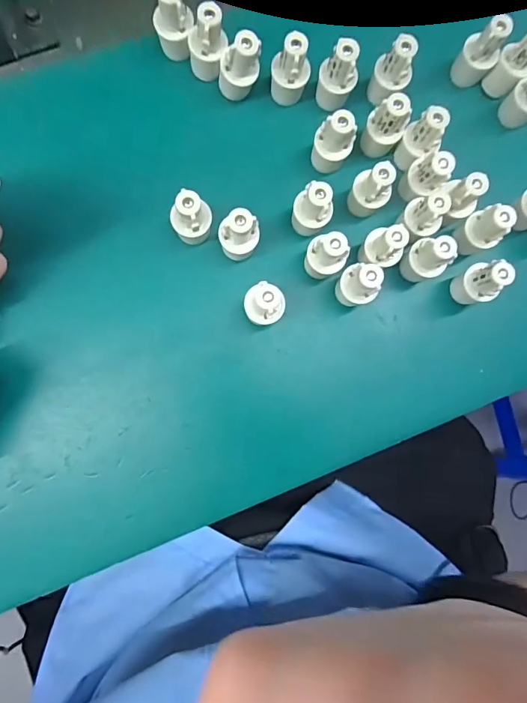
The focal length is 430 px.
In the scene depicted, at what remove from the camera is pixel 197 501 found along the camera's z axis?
10.53 inches

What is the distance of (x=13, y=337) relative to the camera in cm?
26.3

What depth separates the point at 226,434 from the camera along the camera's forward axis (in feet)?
0.901

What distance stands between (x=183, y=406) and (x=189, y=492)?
2.06 inches

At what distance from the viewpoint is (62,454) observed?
26.1 centimetres

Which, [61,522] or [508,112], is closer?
[61,522]

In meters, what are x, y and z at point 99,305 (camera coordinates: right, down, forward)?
(-0.102, -0.029, 0.271)

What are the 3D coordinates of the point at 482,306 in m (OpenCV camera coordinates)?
(0.147, -0.030, 0.292)

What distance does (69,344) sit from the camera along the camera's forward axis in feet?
0.881

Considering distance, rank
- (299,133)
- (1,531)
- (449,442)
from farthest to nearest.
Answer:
(449,442) > (299,133) > (1,531)

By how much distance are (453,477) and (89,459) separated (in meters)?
0.356

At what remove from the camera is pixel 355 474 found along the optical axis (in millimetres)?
498

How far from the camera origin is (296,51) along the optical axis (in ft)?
0.818

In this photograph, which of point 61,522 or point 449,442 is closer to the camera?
point 61,522

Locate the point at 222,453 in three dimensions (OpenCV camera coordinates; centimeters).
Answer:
(-2.6, 6.4, 27.3)

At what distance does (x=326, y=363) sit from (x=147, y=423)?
0.118 m

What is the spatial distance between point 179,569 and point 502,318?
0.304 metres

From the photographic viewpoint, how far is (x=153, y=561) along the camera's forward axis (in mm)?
345

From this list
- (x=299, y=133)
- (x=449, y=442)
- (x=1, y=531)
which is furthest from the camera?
(x=449, y=442)

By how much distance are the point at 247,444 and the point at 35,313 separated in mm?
153

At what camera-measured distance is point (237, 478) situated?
0.271 metres

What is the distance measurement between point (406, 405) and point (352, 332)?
59 mm
